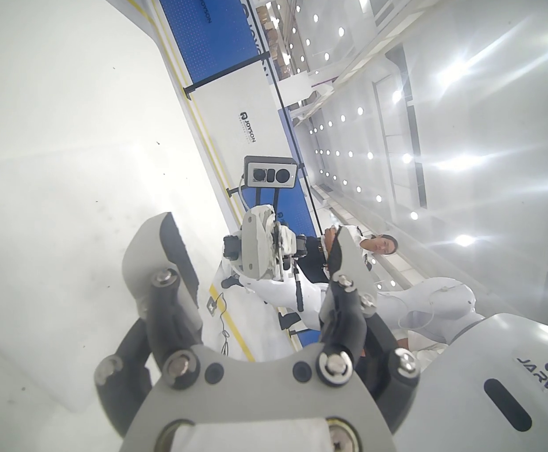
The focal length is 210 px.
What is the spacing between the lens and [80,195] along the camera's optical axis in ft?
0.699

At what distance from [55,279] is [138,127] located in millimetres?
296

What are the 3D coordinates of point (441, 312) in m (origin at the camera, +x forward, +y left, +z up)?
(0.438, -0.355, -0.183)

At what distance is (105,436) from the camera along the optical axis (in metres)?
0.164

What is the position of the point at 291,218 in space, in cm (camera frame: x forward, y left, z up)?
(330.9, -26.4, 11.7)

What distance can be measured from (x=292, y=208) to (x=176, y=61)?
2.472m

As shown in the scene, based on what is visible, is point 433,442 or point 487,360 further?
point 487,360

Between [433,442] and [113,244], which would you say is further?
[433,442]

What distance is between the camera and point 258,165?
0.258m

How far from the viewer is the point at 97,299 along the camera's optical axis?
0.199 meters

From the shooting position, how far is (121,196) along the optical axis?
0.897ft

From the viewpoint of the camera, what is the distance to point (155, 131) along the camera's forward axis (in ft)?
1.347

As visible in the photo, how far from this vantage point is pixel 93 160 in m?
0.243

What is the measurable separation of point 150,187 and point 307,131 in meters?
6.779

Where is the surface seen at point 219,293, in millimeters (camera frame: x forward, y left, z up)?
(1861, 487, -600)

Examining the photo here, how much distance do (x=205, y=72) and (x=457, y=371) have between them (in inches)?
132.19

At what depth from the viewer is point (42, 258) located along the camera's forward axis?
160mm

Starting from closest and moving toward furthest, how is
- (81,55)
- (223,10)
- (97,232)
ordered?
(97,232) < (81,55) < (223,10)

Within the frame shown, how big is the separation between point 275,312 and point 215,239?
3.471 metres

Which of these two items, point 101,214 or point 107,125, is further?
point 107,125

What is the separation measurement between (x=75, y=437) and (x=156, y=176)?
352mm

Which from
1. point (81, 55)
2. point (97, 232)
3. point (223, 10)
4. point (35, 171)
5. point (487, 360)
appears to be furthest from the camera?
point (223, 10)

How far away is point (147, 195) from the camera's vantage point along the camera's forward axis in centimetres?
33.1
